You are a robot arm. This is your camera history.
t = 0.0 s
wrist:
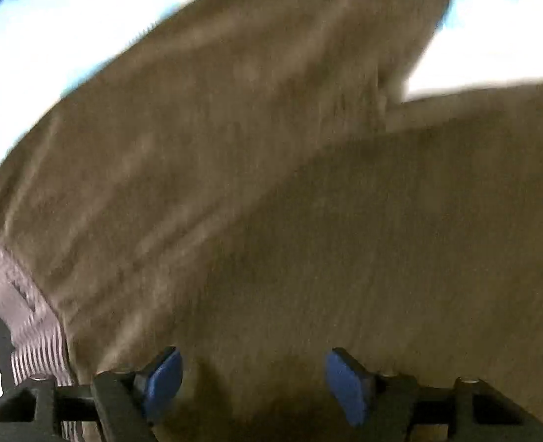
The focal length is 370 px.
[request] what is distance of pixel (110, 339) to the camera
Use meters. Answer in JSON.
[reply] {"estimate_m": 0.196}
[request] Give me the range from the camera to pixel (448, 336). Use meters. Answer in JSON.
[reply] {"estimate_m": 0.178}
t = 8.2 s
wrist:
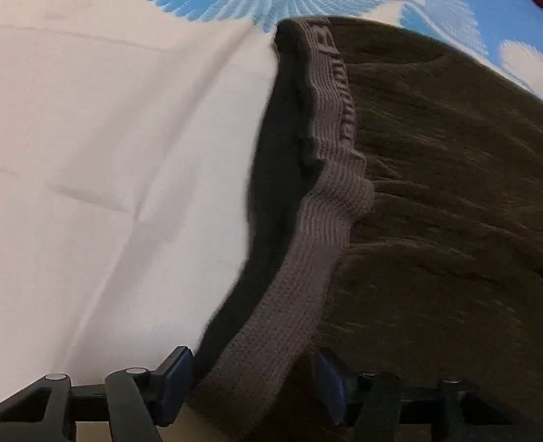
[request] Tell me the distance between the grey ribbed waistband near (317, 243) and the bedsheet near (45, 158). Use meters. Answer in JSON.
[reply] {"estimate_m": 0.198}
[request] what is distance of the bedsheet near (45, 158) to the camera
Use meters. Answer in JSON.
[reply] {"estimate_m": 0.227}
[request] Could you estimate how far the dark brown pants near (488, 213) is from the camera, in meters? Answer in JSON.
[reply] {"estimate_m": 0.260}
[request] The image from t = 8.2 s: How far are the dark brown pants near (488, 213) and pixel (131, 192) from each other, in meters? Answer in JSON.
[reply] {"estimate_m": 0.268}
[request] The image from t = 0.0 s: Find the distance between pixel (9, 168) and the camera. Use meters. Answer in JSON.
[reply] {"estimate_m": 0.261}
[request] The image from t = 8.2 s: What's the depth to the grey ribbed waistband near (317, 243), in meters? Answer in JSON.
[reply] {"estimate_m": 0.194}
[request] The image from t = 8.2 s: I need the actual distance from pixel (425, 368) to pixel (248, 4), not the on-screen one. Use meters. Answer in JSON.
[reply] {"estimate_m": 0.353}
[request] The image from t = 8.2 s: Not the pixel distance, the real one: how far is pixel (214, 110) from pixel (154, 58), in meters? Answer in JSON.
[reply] {"estimate_m": 0.079}
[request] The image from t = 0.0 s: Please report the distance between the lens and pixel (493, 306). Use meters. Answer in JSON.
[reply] {"estimate_m": 0.182}
